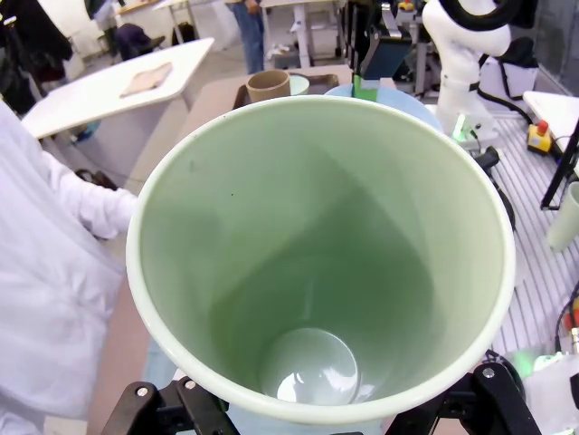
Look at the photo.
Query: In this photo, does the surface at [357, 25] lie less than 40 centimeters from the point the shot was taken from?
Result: yes
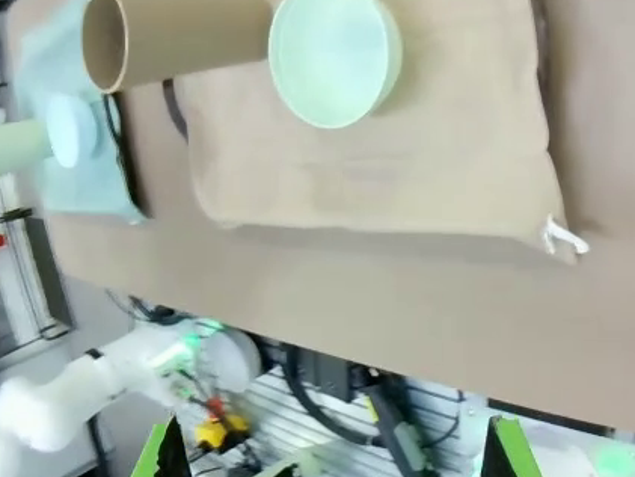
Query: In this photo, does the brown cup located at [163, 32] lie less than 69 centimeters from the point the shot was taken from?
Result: yes
